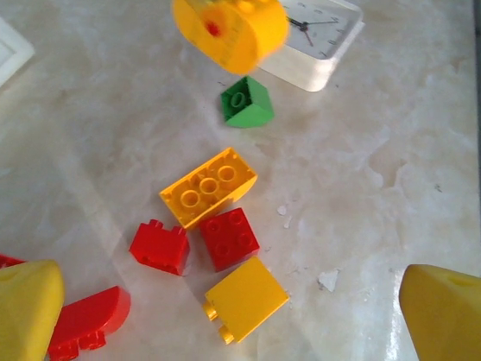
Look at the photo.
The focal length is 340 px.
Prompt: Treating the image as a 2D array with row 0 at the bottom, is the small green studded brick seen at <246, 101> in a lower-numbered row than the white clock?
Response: yes

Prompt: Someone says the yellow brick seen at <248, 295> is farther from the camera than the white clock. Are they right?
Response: no

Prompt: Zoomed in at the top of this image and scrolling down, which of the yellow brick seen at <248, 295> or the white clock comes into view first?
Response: the white clock

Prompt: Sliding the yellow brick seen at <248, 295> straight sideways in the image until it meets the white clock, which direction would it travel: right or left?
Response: right

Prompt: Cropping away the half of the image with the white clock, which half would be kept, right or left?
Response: left

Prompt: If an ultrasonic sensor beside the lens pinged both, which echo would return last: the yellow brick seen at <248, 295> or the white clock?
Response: the white clock

